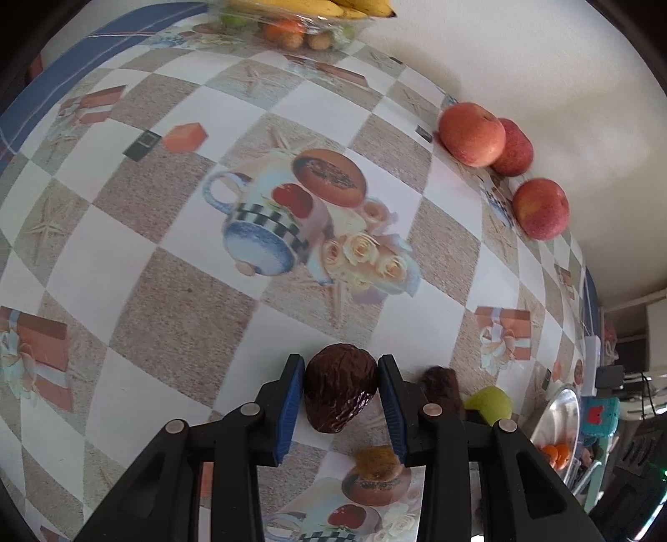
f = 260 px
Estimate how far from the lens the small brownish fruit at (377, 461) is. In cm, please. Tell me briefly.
11.5 cm from the camera.
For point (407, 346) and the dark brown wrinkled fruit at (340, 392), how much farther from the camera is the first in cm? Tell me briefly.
About 5.2 cm further away.
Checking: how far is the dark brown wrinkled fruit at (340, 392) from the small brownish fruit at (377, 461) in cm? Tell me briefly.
My estimate is 5.3 cm.
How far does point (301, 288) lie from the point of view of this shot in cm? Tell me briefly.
About 13.9 cm from the camera.
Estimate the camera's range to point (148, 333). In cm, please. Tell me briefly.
10.3 cm or so.
